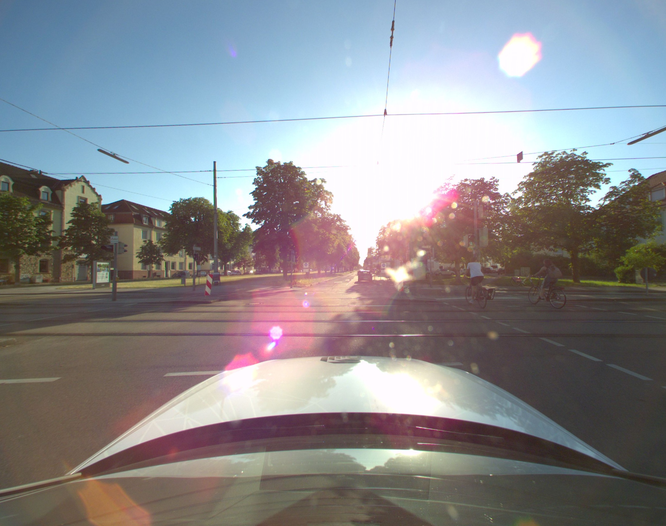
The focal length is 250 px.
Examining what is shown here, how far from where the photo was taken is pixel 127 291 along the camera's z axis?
18.7 metres

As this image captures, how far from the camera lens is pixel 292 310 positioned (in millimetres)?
8781

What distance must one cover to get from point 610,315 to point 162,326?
1252 cm

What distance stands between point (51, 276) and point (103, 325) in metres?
47.8

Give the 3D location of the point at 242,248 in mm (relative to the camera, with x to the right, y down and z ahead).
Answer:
(-22868, -3061, 60148)

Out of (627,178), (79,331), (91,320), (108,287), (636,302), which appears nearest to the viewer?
(79,331)

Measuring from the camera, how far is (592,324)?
612 cm

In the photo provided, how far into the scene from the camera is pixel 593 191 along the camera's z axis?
20.0m

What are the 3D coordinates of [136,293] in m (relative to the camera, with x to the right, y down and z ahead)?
(-14.12, 2.25, 17.46)

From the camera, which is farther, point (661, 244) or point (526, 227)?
point (661, 244)

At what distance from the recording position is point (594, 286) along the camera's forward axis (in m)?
17.8

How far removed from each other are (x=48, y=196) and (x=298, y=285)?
4364 centimetres

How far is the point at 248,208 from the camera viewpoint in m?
26.3

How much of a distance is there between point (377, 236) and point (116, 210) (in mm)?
54092

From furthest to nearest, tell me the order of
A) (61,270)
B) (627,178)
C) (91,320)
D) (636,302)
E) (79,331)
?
(61,270) > (627,178) > (636,302) > (91,320) > (79,331)

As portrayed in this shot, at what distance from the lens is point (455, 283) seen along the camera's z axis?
22311mm

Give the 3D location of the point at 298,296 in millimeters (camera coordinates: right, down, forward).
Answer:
(-2231, 1959, 14139)

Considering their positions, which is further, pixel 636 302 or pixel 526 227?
pixel 526 227

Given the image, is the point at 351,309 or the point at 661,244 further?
the point at 661,244

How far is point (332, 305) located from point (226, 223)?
5237 centimetres

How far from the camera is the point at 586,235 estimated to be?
60.2ft

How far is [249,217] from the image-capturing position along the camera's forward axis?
26.2 m

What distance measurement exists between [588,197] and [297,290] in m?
26.7
